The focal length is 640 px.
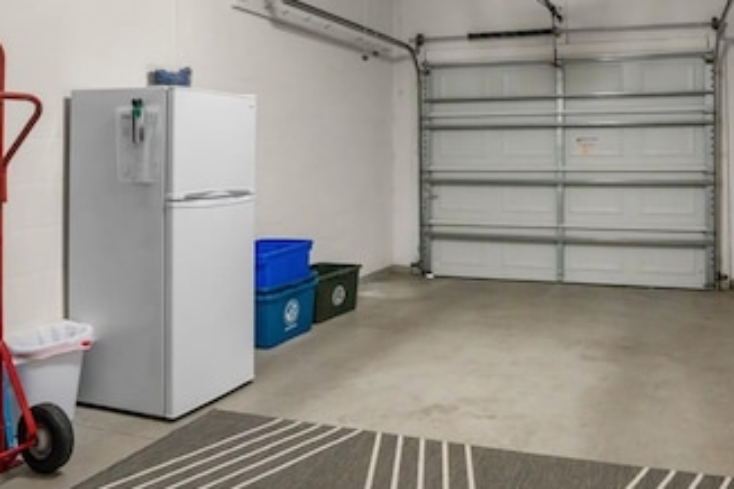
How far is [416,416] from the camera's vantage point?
315 centimetres

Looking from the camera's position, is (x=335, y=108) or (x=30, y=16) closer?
(x=30, y=16)

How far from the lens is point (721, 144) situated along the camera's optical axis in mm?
5511

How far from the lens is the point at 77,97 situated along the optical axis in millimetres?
3329

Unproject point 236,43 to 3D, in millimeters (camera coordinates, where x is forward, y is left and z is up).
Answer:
(4544, 891, 1430)

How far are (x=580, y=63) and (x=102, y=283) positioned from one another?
15.2ft

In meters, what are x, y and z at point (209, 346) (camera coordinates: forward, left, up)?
(3.40, 0.73, -0.47)

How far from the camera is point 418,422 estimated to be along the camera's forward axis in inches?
121

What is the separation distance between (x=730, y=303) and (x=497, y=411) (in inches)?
122

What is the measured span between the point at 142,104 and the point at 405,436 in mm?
1928

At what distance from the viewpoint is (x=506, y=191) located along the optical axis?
21.1ft

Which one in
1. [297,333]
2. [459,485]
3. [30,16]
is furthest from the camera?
[297,333]

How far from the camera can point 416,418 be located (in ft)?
10.2

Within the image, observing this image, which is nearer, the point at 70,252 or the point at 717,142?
the point at 70,252

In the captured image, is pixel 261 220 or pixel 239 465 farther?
pixel 261 220

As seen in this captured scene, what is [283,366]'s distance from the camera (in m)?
3.99

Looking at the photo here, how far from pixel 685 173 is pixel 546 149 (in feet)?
4.41

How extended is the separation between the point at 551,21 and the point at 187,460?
511 centimetres

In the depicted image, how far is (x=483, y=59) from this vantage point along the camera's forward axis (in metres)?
6.35

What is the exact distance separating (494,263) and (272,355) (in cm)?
305

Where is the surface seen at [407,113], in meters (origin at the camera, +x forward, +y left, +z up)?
(6.80, -0.46, 1.43)

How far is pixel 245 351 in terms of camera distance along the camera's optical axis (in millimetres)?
3649

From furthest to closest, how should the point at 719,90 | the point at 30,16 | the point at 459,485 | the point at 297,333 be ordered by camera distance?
the point at 719,90
the point at 297,333
the point at 30,16
the point at 459,485
